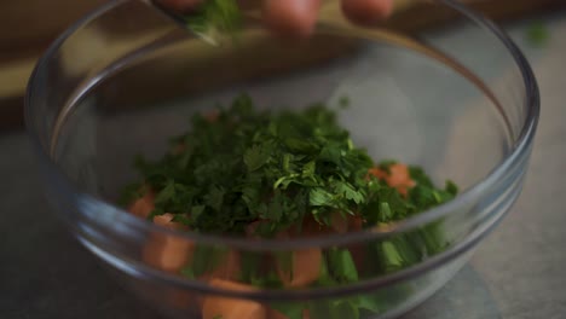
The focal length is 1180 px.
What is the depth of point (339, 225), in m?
0.489
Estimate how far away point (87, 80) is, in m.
0.576
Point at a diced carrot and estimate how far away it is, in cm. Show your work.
Location: (168, 247)
Opposite edges: (165, 214), (171, 272)
Span in the image = √((171 − 165)² + (272 − 214)²) = 58 px
Actual span ≈ 2.2 cm
Depth = focal length × actual span / span in the image = 1180 × 2.2 / 58 = 44.8 cm
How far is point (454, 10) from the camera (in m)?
0.583
